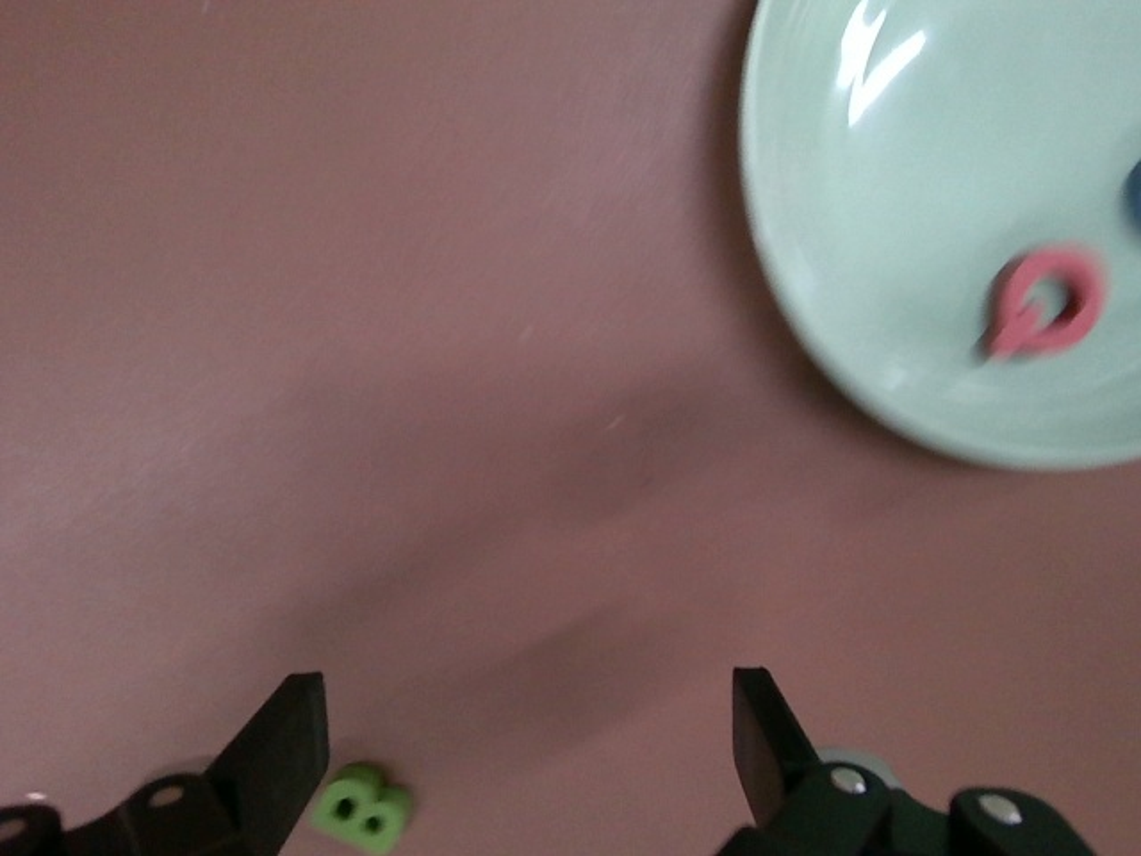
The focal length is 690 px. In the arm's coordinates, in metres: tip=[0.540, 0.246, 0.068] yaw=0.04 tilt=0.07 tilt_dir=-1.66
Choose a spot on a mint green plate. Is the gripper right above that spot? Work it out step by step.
Mint green plate: at (929, 141)
Where the gripper would land: (542, 566)
Offset right in the image ≈ 0.119 m
Offset up in the image ≈ 0.135 m
Image right, in the arm's axes = (cos(yaw), sin(yaw)) = (cos(0.04), sin(0.04)) = (0.999, 0.040)
Image up, in the arm's axes = (-sin(yaw), cos(yaw)) = (-0.040, 0.999)
Move = offset right * image right + offset up * image up = 0.119 * (0.999, 0.040) + 0.135 * (-0.040, 0.999) = (0.113, 0.140) m
Goal = tip + move = (0.540, 0.246) + (0.113, 0.140) = (0.653, 0.386) m
Length of the move = sqrt(0.113^2 + 0.140^2) = 0.180 m
Lined up (within 0.02 m)? 0.180 >= 0.02, so no
